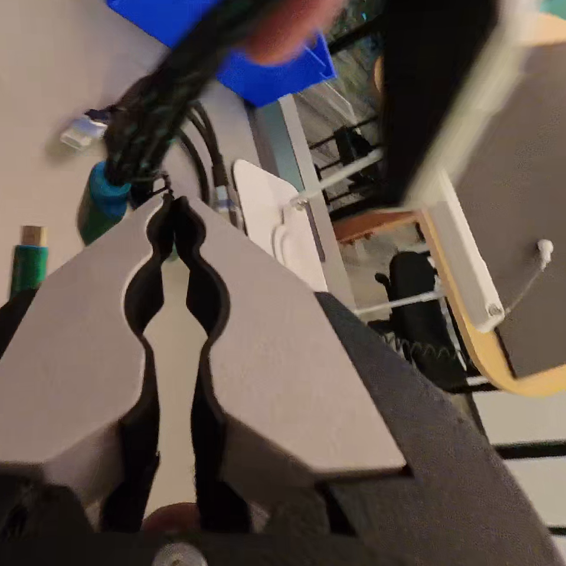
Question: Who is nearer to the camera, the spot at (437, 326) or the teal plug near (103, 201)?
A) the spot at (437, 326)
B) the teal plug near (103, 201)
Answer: B

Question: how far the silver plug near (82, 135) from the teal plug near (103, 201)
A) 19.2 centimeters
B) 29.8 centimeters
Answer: A

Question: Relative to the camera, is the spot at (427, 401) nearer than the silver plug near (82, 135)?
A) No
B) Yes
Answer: B

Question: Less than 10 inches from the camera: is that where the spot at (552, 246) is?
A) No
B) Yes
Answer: A

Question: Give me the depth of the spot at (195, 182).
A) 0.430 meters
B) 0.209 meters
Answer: A

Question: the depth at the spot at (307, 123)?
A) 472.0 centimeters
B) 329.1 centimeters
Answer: B

